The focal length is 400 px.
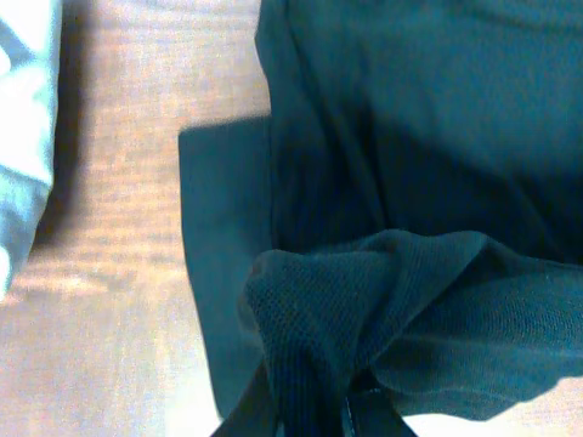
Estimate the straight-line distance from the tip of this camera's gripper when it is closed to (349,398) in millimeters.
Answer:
30

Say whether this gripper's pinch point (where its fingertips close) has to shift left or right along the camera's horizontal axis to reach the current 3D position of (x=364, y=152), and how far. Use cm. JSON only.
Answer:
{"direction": "right", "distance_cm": 4.9}

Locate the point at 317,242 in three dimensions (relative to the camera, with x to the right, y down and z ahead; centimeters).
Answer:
(1.8, 1.6, 27.2)

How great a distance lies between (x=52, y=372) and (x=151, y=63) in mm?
236

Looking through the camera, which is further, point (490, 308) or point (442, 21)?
point (442, 21)

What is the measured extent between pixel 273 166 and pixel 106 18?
192 millimetres

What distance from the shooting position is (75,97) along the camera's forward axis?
1.032ft

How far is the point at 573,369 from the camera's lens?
23.4 cm

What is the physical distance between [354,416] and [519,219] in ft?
0.834

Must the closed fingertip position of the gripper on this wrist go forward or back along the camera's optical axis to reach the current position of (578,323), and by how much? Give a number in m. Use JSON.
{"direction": "forward", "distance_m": 0.060}

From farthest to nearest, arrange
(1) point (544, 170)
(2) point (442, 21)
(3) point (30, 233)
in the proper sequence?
(2) point (442, 21), (1) point (544, 170), (3) point (30, 233)

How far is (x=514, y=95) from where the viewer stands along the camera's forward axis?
28.5 centimetres

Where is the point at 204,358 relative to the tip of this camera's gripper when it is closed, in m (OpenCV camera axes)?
(-0.062, 0.060, 0.172)

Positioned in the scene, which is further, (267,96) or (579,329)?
(267,96)

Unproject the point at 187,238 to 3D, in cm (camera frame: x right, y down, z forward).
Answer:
(-7.3, 1.4, 28.4)

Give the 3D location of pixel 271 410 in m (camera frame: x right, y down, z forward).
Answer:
(-0.003, 0.030, 0.062)

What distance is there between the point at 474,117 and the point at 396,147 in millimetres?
62

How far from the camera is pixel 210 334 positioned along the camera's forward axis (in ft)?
0.876

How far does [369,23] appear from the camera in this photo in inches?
12.02

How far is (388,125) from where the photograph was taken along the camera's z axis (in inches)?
11.34

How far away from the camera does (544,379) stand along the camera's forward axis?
0.746 ft

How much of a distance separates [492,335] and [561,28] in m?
0.272

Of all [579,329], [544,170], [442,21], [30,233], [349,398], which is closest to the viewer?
[349,398]

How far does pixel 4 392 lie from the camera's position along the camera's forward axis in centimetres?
27.3

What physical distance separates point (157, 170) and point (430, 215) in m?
0.201

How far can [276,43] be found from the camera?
300mm

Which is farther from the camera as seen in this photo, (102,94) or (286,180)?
(102,94)
